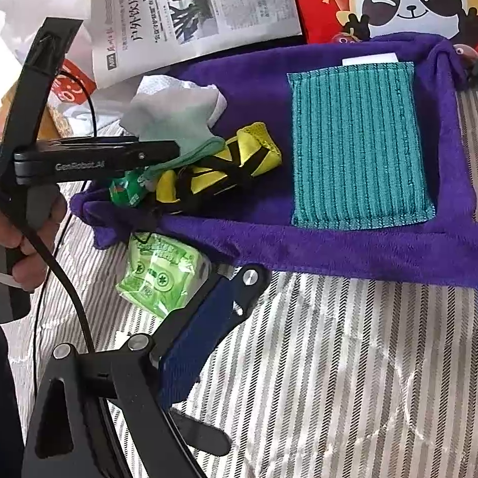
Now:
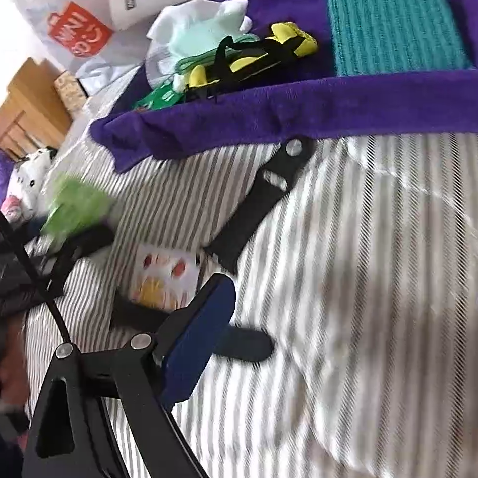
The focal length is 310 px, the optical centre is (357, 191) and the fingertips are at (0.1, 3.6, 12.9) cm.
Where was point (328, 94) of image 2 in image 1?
[278, 241]
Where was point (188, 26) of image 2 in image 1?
[158, 116]
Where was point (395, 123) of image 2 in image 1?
[344, 270]
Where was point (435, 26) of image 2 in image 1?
[399, 159]
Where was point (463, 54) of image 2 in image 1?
[422, 195]
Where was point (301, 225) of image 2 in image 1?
[253, 352]
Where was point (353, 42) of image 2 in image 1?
[312, 171]
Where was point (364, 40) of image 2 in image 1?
[323, 170]
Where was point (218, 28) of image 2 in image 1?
[187, 121]
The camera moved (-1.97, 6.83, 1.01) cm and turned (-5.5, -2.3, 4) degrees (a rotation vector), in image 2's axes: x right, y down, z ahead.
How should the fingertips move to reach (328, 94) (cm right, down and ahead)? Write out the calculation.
Match in image 1: (278, 241)
Lens distortion: small
Corrected for the turn = (278, 241) rotated by (5.5, 2.3, -4) degrees = (295, 215)
Disparity in y = 215 - 94 = 121 px
Pixels from centre = 215 - 191 = 24 px
Depth = (focal length * move down - pixels from centre * move ahead) / disparity = (310 * 6.83 - 24 * 1.01) / 121 = (2117.3 - 24.24) / 121 = 2093.06 / 121 = 17.3 cm
Right of the camera: about -1.7 cm
Down from the camera: about -5.7 cm
From the fingertips = (right, down, depth) - fingertips = (-1.7, -5.7, 17.3) - (0.1, 3.6, 12.9) = (-1.8, -9.3, 4.4) cm
If I closed now, would that point be between the fingertips? no
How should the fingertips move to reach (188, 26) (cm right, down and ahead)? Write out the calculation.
Match in image 1: (158, 116)
Lens distortion: too large to triangulate
Depth by eye: about 20.4 cm
Right of the camera: about -14.1 cm
Down from the camera: about -13.8 cm
From the fingertips = (right, down, depth) - fingertips = (-14.1, -13.8, 20.4) - (0.1, 3.6, 12.9) = (-14.2, -17.4, 7.5) cm
If I closed now, would that point be between the fingertips? no
